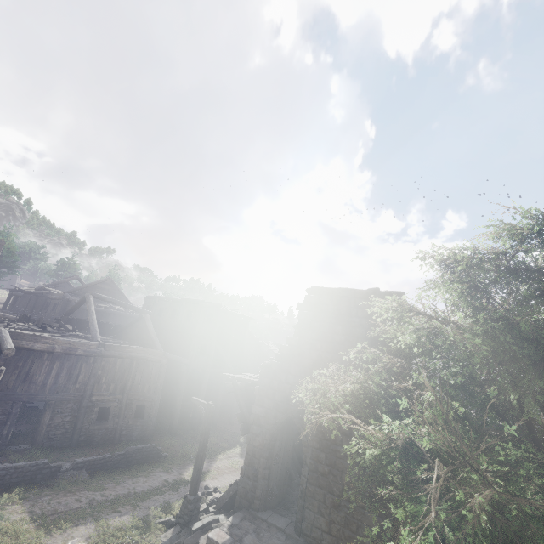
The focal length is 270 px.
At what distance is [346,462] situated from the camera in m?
10.2

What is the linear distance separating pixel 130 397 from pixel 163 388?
8.54 meters

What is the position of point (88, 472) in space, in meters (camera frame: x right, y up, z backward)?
(-8.97, -9.80, -13.32)

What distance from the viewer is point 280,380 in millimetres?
12391

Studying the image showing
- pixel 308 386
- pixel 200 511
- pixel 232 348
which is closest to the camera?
pixel 308 386

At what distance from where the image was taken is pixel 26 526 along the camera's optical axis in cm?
905

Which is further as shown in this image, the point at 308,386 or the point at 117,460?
the point at 117,460

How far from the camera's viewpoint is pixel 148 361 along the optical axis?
1962 centimetres

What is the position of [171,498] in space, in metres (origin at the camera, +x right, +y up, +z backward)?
(-4.70, -10.57, -12.69)

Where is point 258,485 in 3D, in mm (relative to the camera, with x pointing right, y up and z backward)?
(-556, -9020, -11477)

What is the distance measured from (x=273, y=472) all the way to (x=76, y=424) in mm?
12129

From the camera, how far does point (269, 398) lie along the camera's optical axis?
40.7 feet

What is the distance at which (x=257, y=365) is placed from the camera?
1453 inches

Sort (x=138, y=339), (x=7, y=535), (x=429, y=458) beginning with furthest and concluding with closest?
1. (x=138, y=339)
2. (x=7, y=535)
3. (x=429, y=458)

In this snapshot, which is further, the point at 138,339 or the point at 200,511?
the point at 138,339

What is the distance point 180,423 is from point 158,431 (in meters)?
2.74

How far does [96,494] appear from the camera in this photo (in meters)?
11.8

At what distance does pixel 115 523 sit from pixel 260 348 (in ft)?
89.6

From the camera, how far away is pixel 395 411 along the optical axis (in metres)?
5.55

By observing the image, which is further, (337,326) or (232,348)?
(232,348)

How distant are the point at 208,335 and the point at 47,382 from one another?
1179 cm

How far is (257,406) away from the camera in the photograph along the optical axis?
41.2 ft

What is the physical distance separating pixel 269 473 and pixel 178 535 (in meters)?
3.95
